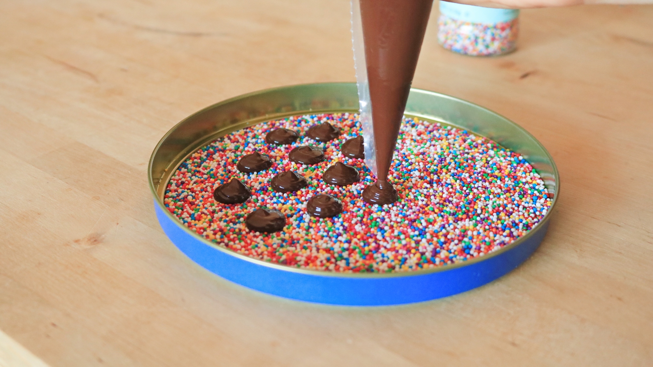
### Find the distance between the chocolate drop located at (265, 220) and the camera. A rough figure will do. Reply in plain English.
Relative to the camera, the chocolate drop located at (265, 220) sits at a depth of 16 inches.

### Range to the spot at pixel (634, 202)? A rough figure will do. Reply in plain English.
The camera's distance to the spot at pixel (634, 202) comes out to 17 inches.

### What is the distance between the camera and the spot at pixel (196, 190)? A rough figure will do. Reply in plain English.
Relative to the camera, the spot at pixel (196, 190) sits at a depth of 17 inches.

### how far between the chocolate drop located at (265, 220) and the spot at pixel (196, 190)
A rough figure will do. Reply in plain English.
The distance from the chocolate drop located at (265, 220) to the spot at pixel (196, 190) is 2 inches.

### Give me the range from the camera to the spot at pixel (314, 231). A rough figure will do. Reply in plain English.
The camera is separated from the spot at pixel (314, 231) by 16 inches.

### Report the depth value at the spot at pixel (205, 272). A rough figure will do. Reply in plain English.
Looking through the camera, the spot at pixel (205, 272) is about 15 inches away.

